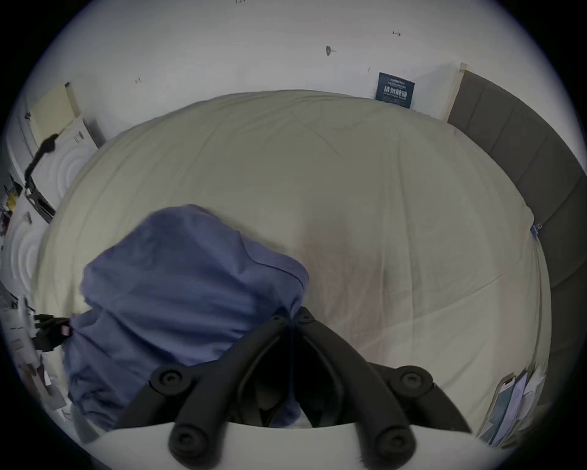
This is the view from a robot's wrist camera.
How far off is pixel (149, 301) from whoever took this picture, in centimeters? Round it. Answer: 13 cm
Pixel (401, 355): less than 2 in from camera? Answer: no
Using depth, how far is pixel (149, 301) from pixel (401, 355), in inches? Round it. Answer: 10 in
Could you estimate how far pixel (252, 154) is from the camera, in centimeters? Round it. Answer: 25 cm
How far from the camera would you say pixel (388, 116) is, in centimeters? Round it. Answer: 36 cm
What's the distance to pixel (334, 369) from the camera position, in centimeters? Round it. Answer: 5 cm
